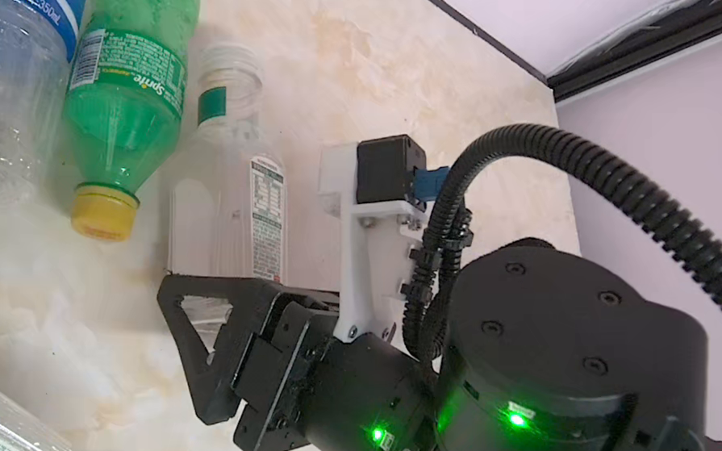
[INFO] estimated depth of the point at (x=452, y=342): 6.5 inches
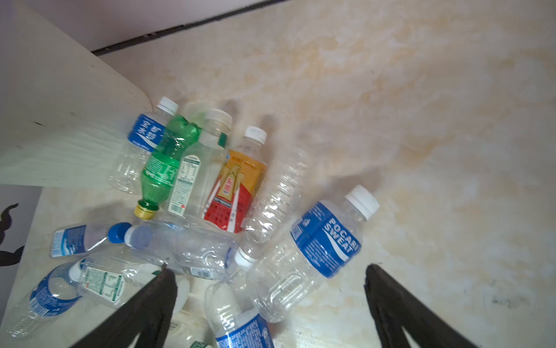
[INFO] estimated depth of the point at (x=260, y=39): 13.9 inches
